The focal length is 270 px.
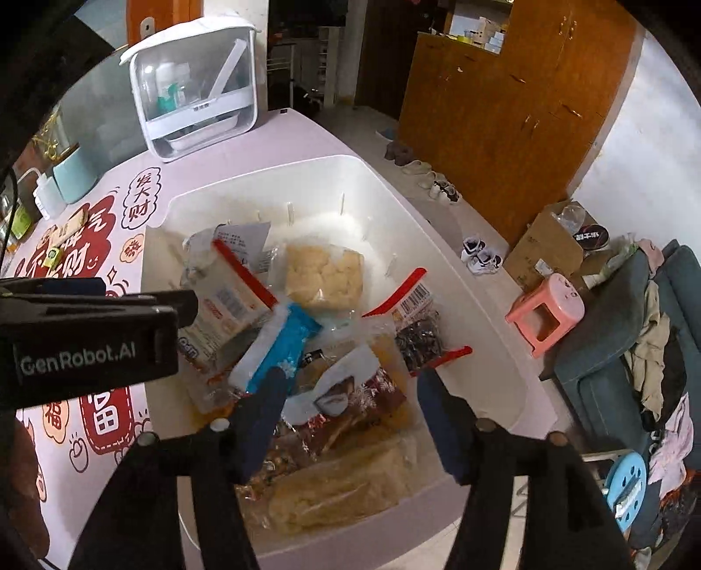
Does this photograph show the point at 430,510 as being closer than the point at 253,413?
No

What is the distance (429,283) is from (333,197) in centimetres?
17.3

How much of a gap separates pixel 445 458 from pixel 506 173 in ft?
5.597

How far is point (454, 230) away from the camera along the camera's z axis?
2.783 feet

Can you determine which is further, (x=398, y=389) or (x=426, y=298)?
(x=426, y=298)

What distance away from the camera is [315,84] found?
225.2 centimetres

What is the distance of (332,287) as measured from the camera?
22.9cm

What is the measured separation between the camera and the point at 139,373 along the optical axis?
56 millimetres

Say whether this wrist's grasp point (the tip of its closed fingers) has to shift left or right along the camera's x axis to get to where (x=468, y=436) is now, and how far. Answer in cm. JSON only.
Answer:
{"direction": "right", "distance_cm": 3.5}

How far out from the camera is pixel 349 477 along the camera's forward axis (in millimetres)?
121

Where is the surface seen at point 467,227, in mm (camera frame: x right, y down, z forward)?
(713, -455, 1506)

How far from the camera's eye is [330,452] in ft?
0.537

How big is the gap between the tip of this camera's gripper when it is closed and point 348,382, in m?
0.059

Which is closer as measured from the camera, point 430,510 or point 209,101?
point 430,510

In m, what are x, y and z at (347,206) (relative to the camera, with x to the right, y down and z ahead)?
(-0.006, -0.122, 0.332)

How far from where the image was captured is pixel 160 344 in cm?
6.1

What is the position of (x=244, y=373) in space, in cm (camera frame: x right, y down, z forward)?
(-7.1, 4.8, 16.5)

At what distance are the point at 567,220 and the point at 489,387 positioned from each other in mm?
1499

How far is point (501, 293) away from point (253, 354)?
1.405 m

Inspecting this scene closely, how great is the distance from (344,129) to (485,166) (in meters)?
1.366

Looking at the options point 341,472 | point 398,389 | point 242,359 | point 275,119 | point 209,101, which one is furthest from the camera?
point 275,119

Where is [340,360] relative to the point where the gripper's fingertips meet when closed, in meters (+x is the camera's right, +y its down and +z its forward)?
(-0.009, 0.007, 0.063)

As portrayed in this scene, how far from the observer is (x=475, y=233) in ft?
4.873

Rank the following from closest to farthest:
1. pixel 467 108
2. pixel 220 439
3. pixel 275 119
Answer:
1. pixel 220 439
2. pixel 275 119
3. pixel 467 108

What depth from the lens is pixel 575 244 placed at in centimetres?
90.1

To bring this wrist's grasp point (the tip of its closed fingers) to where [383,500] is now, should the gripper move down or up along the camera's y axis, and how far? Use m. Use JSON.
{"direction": "down", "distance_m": 0.070}

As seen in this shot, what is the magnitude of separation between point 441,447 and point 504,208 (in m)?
1.739
